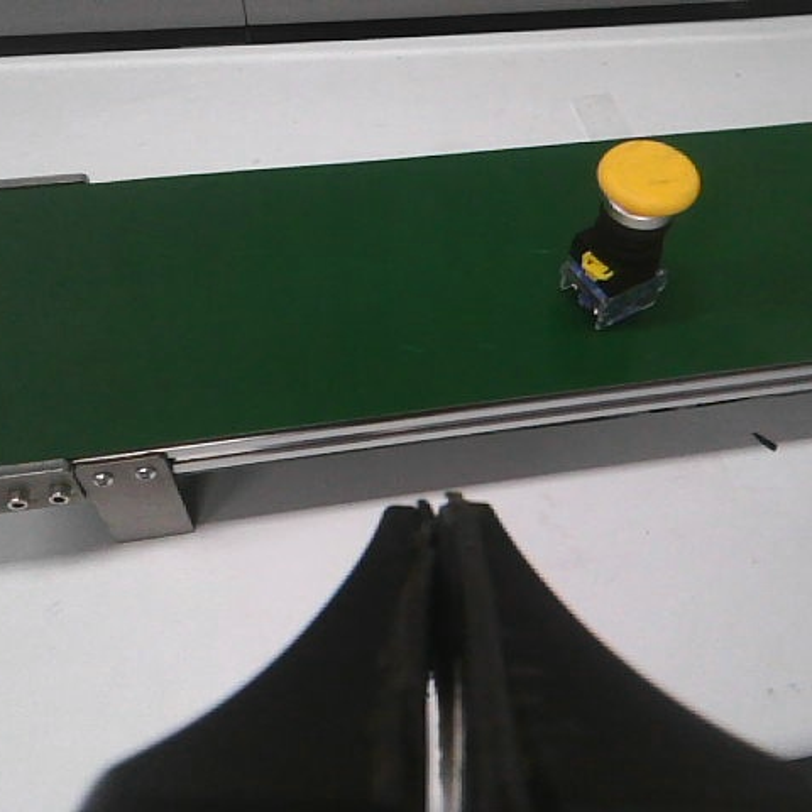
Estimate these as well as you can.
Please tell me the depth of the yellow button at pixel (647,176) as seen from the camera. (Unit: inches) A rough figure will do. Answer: 13
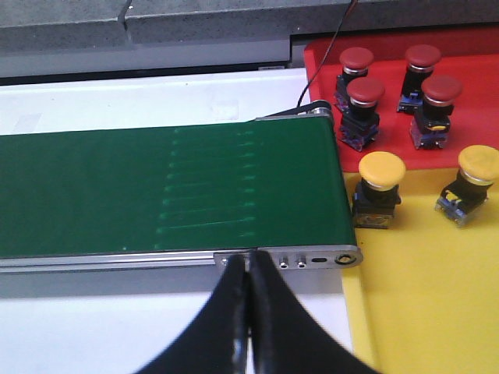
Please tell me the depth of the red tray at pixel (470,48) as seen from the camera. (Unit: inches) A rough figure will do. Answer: 21
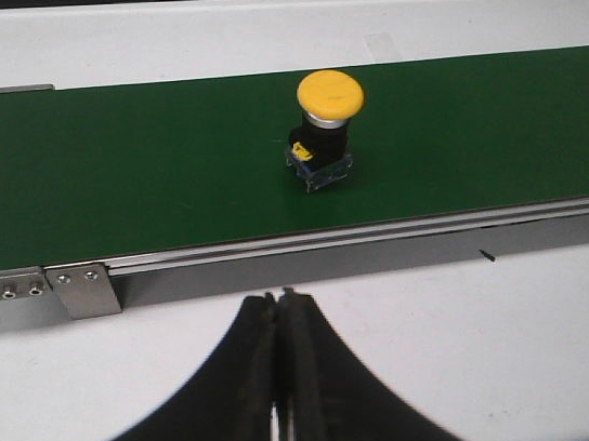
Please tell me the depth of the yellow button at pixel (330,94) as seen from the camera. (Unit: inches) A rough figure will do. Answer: 12
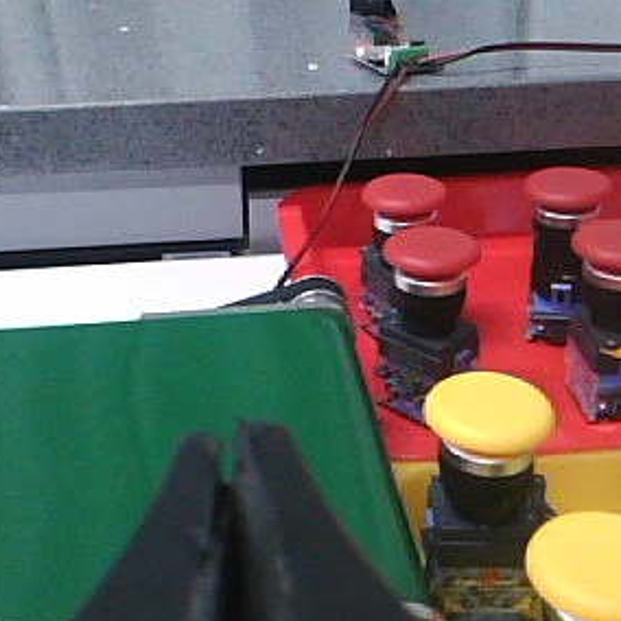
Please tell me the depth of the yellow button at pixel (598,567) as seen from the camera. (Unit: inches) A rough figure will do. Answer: 10
